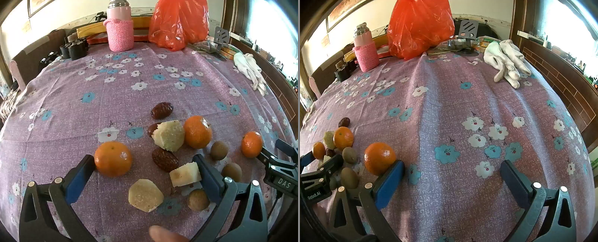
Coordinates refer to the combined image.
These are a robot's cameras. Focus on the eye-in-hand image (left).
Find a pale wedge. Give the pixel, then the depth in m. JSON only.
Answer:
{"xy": [185, 174], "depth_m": 0.081}

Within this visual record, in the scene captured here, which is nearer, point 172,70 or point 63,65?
point 172,70

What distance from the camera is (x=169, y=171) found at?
0.327ft

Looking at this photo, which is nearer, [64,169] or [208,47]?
[64,169]

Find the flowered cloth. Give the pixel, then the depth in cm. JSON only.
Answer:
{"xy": [115, 97], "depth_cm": 16.8}

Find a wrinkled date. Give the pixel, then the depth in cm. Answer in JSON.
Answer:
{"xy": [164, 161], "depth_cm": 9.9}

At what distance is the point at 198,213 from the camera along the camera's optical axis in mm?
75

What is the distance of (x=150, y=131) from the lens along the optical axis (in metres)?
0.12

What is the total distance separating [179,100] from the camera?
163 millimetres

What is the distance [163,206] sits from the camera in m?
0.08

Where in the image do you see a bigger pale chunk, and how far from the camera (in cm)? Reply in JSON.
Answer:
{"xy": [168, 135], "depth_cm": 9.9}

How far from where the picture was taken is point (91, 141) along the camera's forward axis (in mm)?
124

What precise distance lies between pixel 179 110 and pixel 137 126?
0.199 ft

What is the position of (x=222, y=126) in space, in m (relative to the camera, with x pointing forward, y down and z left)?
(0.135, 0.007, -0.114)

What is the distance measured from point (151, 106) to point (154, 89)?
3.8cm

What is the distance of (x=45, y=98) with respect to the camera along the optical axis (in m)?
0.17

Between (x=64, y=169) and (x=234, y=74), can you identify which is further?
(x=234, y=74)

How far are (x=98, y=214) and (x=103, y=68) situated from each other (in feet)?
0.85

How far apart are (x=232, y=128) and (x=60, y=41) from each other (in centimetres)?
190.6

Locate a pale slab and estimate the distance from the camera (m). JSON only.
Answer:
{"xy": [145, 194], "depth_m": 0.079}

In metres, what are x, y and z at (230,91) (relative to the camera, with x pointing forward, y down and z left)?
(0.164, -0.056, -0.164)

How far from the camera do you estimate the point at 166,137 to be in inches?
3.86
